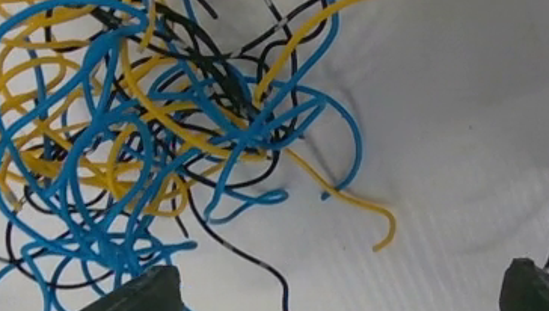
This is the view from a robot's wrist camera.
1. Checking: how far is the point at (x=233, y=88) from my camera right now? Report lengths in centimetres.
18.0
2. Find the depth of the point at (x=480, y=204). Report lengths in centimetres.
18.6
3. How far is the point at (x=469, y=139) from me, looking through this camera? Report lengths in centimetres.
18.1
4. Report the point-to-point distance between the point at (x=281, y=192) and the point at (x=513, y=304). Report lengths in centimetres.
9.6
